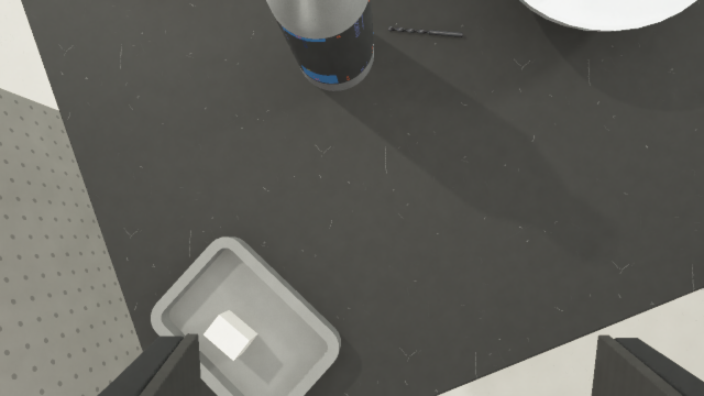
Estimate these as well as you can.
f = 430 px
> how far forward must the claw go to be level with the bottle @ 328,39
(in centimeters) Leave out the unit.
17.7
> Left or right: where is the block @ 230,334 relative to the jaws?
left
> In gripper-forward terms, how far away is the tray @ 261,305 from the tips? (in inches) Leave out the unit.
8.6
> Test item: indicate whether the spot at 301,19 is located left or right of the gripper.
left
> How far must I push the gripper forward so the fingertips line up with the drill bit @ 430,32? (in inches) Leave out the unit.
10.3
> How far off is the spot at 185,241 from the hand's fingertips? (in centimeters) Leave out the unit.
27.8
